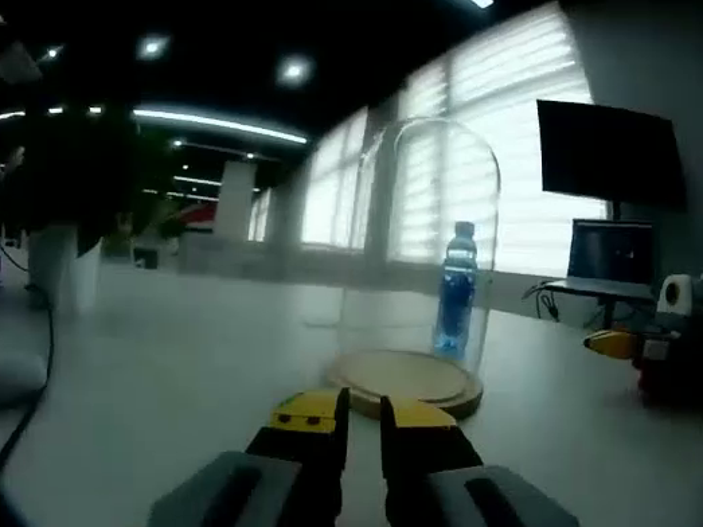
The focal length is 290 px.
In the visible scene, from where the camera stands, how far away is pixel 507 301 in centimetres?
133.4

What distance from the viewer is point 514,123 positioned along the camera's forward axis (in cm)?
136.3

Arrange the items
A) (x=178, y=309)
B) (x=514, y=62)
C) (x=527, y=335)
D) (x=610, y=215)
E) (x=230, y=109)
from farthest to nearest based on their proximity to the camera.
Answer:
(x=230, y=109) > (x=514, y=62) > (x=610, y=215) > (x=527, y=335) > (x=178, y=309)

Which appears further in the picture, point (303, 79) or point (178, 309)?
point (303, 79)

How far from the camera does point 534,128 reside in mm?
1236

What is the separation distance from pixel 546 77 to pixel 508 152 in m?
0.589

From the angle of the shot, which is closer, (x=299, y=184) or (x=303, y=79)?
(x=303, y=79)

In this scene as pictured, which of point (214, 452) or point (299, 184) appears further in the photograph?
point (299, 184)

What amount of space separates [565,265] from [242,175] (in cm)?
522.1

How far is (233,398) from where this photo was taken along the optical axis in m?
0.207

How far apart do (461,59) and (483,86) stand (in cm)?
45.8

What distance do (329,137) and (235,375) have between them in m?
4.111

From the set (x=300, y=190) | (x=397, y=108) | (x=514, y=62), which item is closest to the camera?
(x=514, y=62)

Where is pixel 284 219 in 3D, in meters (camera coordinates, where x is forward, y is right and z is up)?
(5.104, -1.244, 0.804)

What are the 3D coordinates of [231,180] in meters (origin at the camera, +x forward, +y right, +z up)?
(4.806, -2.242, 1.531)

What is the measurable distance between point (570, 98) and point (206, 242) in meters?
1.921

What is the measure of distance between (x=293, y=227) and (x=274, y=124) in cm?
168.6

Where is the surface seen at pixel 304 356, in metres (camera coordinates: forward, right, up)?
(0.344, -0.061, -0.118)

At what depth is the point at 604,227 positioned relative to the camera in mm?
720

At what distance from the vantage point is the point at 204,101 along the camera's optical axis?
2.854 m

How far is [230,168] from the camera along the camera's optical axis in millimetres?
4784

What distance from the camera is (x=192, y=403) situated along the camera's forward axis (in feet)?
0.597

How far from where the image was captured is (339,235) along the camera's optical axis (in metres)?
3.187
